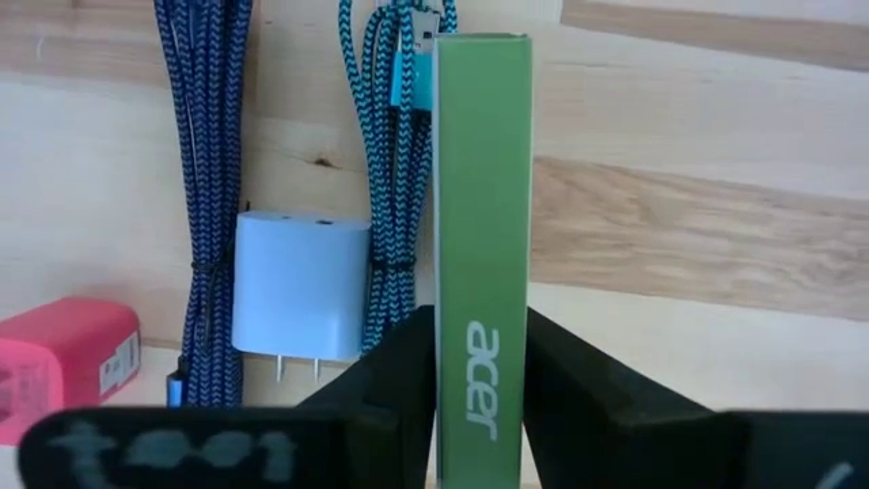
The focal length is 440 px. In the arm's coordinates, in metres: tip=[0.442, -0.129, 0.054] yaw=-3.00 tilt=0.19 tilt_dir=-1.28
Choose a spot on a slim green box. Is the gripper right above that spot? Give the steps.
Slim green box: at (482, 231)
Where the gripper would land: (478, 324)
Offset right in the image ≈ -0.002 m
Offset up in the image ≈ 0.028 m
Image right, in the arm's axes = (cos(yaw), sin(yaw)) = (cos(-3.00), sin(-3.00)) = (-0.990, -0.141)
Image up, in the arm's axes = (-sin(yaw), cos(yaw)) = (0.141, -0.990)
Move = offset right × image right + offset up × image up = -0.002 × (-0.990, -0.141) + 0.028 × (0.141, -0.990) = (0.006, -0.027) m
Target = tip + move = (0.442, -0.129) + (0.006, -0.027) = (0.448, -0.156) m
Length of the move = √(0.006² + (-0.027)²) = 0.028 m
Lined up (within 0.02 m)? 0.028 ≥ 0.02, so no
